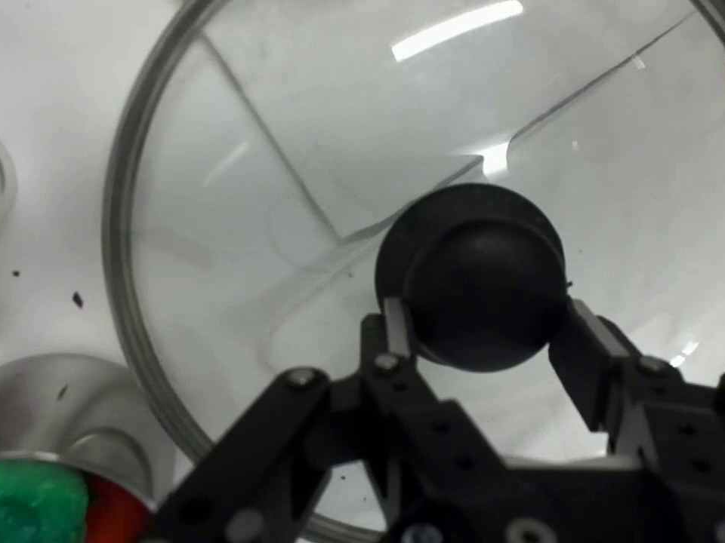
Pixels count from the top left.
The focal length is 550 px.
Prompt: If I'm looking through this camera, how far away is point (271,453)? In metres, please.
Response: 0.097 metres

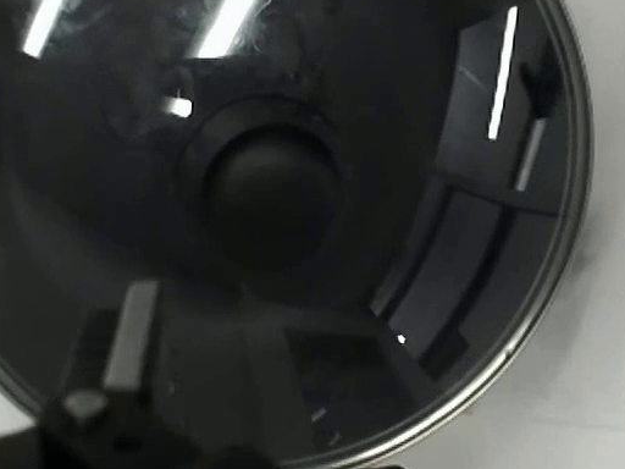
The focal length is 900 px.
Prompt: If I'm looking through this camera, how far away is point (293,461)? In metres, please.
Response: 0.354 metres

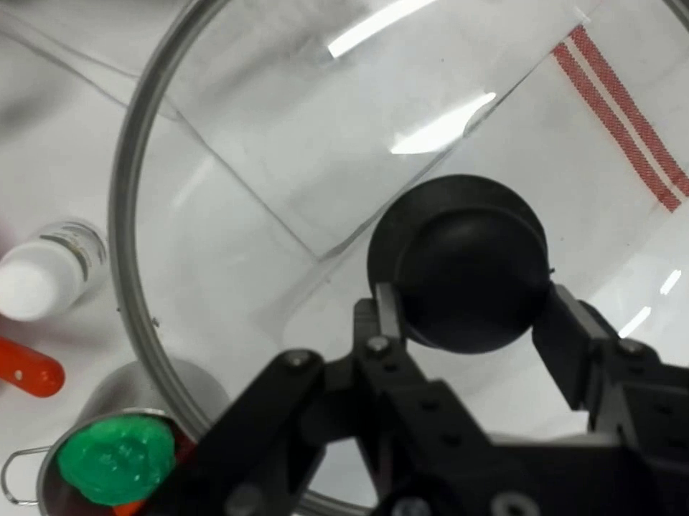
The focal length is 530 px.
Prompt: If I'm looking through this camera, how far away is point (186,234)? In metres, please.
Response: 0.321 metres

